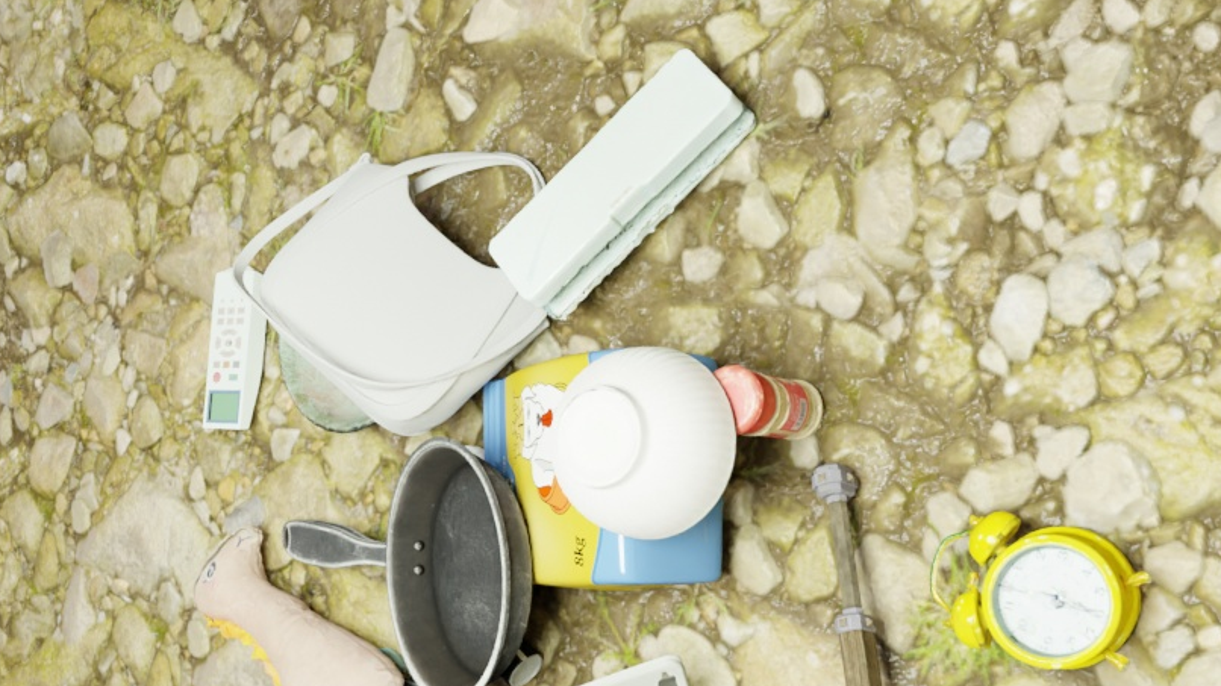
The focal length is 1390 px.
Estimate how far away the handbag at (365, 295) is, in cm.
102.3
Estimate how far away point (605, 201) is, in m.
0.925
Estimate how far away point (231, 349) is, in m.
1.204
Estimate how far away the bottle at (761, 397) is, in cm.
87.0
